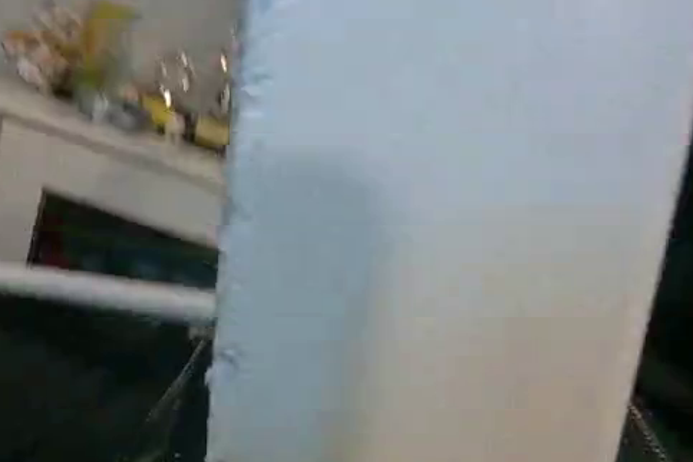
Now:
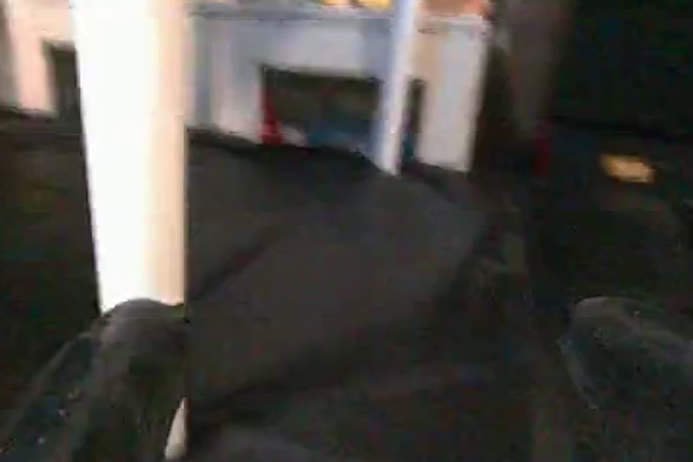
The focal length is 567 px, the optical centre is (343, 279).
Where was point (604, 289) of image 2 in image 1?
out of view
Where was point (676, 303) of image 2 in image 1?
out of view
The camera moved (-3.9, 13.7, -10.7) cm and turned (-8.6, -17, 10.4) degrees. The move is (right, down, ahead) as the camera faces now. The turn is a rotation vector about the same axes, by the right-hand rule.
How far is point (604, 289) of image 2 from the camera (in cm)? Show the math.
In image 1: out of view, so can't triangulate
Depth by eye: about 40.7 cm
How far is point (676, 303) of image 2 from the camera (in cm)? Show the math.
In image 1: out of view, so can't triangulate
Depth by eye: about 39.6 cm
